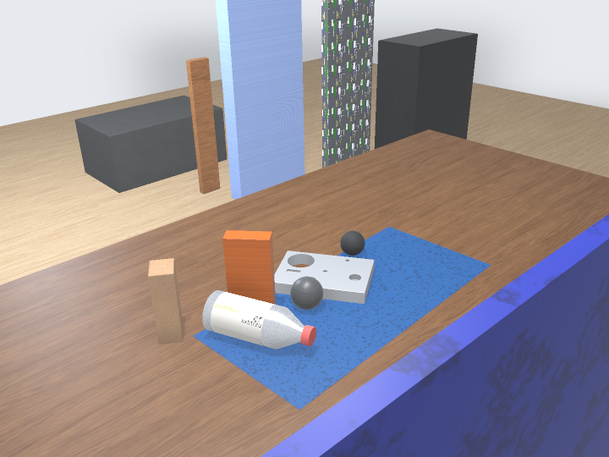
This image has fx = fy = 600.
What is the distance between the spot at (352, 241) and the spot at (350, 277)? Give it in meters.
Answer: approx. 0.100 m
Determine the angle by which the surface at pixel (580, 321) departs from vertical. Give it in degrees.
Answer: approx. 0°
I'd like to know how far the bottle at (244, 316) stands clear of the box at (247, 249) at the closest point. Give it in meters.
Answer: approx. 0.008 m
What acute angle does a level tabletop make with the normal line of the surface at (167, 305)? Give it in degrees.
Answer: approx. 0°
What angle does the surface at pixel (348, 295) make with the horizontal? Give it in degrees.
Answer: approx. 89°
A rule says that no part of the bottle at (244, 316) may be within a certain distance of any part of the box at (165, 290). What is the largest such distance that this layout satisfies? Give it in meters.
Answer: approx. 0.034 m
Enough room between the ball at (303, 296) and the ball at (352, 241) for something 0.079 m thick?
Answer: yes
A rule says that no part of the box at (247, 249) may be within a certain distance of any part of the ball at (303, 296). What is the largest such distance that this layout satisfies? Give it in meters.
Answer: approx. 0.026 m
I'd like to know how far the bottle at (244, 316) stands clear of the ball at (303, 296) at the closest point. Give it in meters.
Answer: approx. 0.051 m
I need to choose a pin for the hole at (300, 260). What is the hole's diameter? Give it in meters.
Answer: approx. 0.052 m
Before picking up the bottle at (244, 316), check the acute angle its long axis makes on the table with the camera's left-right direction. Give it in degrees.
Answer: approx. 25°
